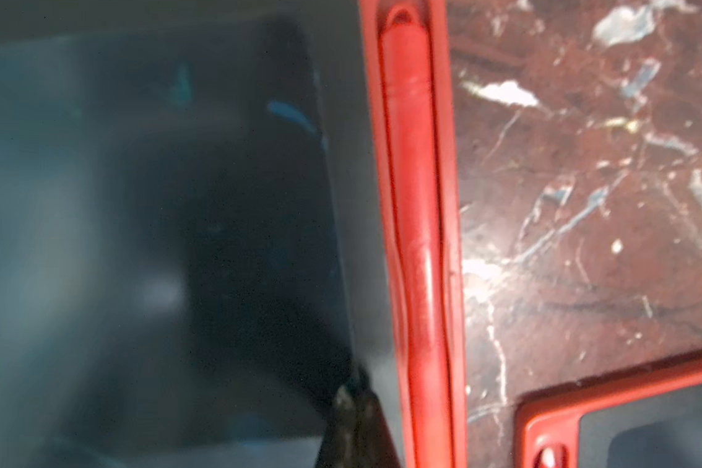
To get the stylus near 413,214 straight ahead of the gripper, up or down in its camera view?
Answer: Up.
how much to nudge the hand left or right for the stylus near 413,214
(Unit: centimetres)
Answer: 1.2 cm right.
How far in front of the end effector tip, along its axis, is the stylus near 413,214 (centimetres)?
Answer: 1.1 cm.
